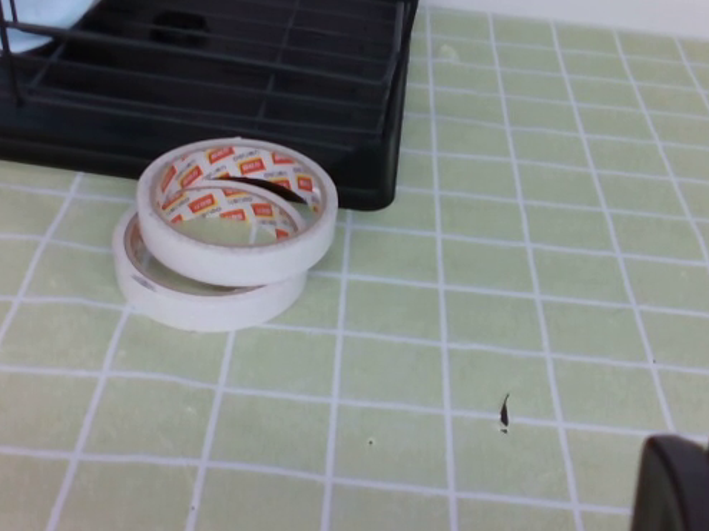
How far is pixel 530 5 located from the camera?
698mm

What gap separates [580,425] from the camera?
391 mm

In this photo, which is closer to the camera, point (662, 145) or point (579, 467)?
point (579, 467)

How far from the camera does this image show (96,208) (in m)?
0.455

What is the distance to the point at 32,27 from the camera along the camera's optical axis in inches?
18.49

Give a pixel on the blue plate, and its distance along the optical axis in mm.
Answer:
(17, 3), 522 mm

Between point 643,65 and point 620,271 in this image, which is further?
point 643,65

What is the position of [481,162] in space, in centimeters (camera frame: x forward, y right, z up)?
(53.8, 7.9, 6.4)

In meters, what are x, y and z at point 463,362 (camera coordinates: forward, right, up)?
(0.408, 0.051, -0.046)

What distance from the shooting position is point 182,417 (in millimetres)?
363

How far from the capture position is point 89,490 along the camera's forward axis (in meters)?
0.333

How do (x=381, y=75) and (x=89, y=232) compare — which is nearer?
(x=89, y=232)

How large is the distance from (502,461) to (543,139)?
0.866 feet

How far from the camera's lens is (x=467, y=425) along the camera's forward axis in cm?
38.2

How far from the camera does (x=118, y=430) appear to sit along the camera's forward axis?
355 millimetres

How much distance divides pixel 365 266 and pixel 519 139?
172 mm

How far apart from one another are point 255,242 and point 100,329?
9.7 cm

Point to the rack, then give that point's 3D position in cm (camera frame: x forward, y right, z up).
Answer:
[259, 59], at (55.5, -6.0, 13.2)

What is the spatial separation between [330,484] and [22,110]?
272 millimetres
